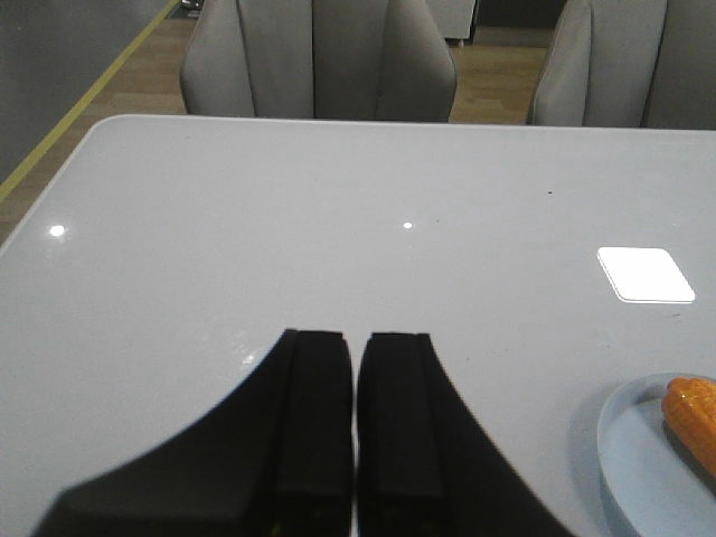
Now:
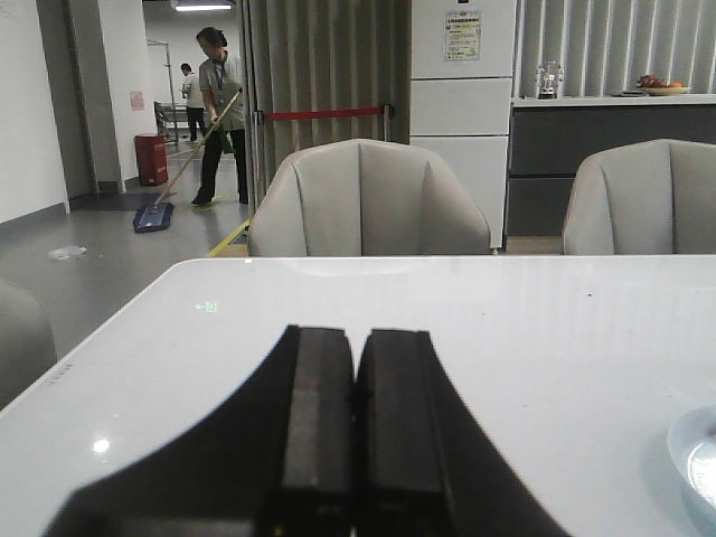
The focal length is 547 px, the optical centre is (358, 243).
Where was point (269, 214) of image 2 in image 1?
[203, 45]
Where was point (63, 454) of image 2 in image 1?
out of view
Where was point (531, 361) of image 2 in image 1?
[480, 292]
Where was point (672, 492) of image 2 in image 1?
[592, 472]
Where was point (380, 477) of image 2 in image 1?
on the gripper
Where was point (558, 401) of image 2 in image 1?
[500, 349]
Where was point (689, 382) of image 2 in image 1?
[629, 324]
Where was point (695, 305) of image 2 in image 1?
[652, 211]
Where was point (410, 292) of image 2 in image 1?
[363, 181]
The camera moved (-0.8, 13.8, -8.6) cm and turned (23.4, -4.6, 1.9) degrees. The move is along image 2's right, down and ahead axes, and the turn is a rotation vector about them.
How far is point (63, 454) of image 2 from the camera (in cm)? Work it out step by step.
Match in image 1: out of view, so can't triangulate
Depth by eye ≈ 43.5 cm
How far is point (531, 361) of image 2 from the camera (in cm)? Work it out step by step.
Match in image 1: (480, 292)
Lens distortion: small
Without the rotation = (480, 292) rotated by (-23.4, 4.6, -1.9) degrees = (553, 539)
Shift in y = 539 - 361 = 178 px
Pixels from centre = 539 - 243 = 296 px
Depth = (focal length · move down - pixels from centre · move ahead) / shift = (547 · 13.8 - 296 · (-8.6)) / 178 = (7548.6 - (-2545.6)) / 178 = 10094.2 / 178 = 56.7 cm
